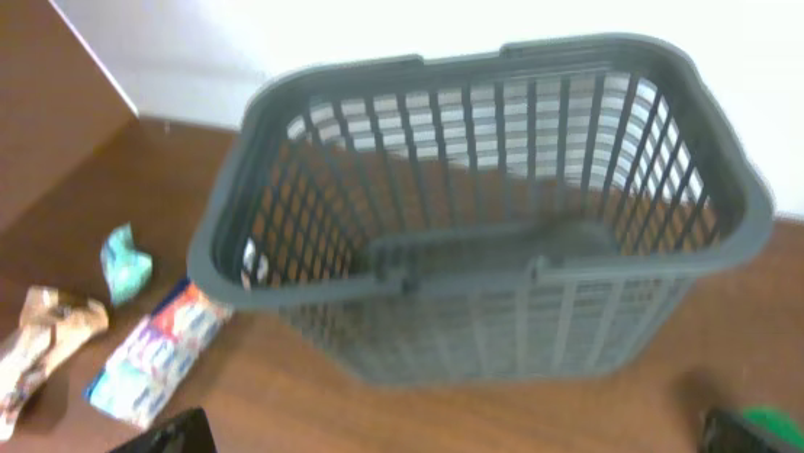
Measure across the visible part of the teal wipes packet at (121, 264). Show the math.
Real size ≈ 7.1 cm
Edges: (104, 269), (150, 257)
Size in pixels = √((150 − 104)² + (269 − 257)²) = 48 px
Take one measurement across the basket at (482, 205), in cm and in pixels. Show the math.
Real size ≈ 43.2 cm
Edges: (192, 245), (763, 188)
Size in pixels = √((763 − 192)² + (245 − 188)²) = 574 px
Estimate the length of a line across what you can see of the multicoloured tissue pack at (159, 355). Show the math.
Real size ≈ 8.3 cm
Edges: (130, 334), (185, 374)
Size in pixels = √((185 − 130)² + (374 − 334)²) = 68 px
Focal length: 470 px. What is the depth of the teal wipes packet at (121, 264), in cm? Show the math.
Depth = focal length × real size ÷ size in pixels = 470 × 7.1 ÷ 48 = 69.5 cm
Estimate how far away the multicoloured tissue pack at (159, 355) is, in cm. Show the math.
Depth = focal length × real size ÷ size in pixels = 470 × 8.3 ÷ 68 = 57.4 cm
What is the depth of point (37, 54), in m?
0.83
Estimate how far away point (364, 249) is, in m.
0.67
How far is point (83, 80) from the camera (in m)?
0.91
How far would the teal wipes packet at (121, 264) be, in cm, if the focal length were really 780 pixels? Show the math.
Depth = focal length × real size ÷ size in pixels = 780 × 7.1 ÷ 48 = 115.4 cm
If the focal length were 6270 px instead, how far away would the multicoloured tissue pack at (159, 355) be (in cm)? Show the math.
Depth = focal length × real size ÷ size in pixels = 6270 × 8.3 ÷ 68 = 765.3 cm
